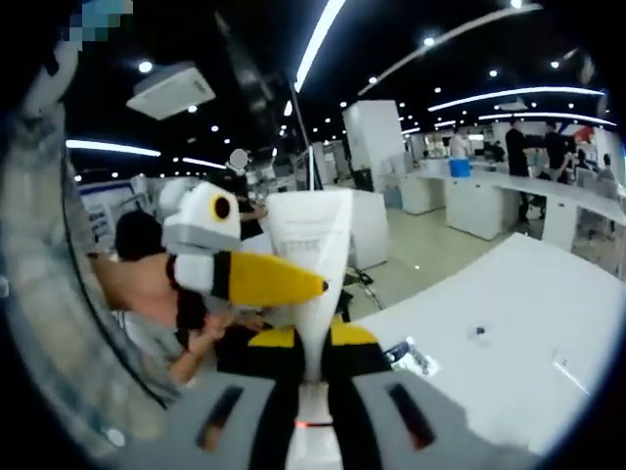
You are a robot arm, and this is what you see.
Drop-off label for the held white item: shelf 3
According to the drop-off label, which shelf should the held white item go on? Shelf 3
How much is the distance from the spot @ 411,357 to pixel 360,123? 4.61m.
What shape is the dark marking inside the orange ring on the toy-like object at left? Round
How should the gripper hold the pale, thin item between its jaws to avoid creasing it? Gently, with light pressure
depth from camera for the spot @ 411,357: 0.33m.
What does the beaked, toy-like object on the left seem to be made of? It seems to be made of hard plastic.
